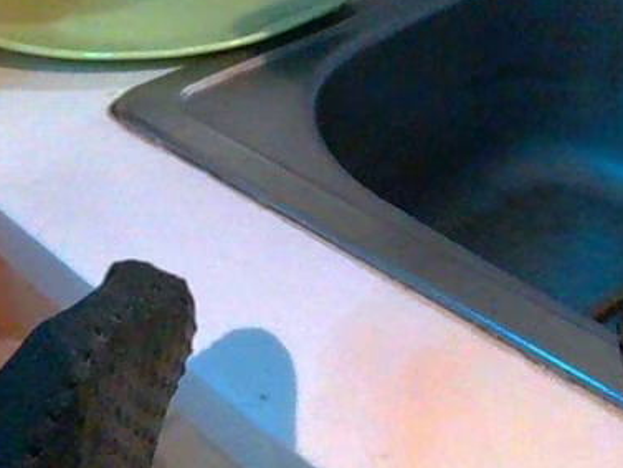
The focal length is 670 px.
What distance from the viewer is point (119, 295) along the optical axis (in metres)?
0.09

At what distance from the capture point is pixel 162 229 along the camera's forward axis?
23.1cm

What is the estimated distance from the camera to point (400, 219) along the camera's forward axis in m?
0.23

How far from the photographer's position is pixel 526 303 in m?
0.20

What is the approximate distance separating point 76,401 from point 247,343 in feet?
0.41

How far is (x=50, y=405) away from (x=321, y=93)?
0.27 meters

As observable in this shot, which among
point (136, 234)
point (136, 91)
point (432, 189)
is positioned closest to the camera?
point (136, 234)

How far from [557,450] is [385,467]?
4.3 cm

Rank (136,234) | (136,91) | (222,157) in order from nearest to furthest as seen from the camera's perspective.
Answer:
(136,234) → (222,157) → (136,91)

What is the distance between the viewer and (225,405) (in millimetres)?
180

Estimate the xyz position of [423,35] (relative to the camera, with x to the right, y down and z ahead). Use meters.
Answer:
(0.067, -0.119, 0.392)

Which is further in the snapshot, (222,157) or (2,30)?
(2,30)

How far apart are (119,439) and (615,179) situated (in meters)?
0.51

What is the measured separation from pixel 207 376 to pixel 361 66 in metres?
0.22

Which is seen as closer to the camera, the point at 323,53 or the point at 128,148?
the point at 128,148

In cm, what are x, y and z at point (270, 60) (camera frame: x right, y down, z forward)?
(-2.0, -8.5, 32.6)

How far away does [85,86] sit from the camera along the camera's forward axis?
1.006 feet

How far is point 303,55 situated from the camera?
0.33 m

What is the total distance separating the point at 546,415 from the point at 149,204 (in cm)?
15.1

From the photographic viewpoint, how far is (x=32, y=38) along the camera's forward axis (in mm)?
327

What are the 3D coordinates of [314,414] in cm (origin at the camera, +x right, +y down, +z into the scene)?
(0.1, 4.7, 17.2)

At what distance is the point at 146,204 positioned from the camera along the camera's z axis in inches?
9.50

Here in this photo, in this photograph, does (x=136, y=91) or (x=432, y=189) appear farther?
(x=432, y=189)
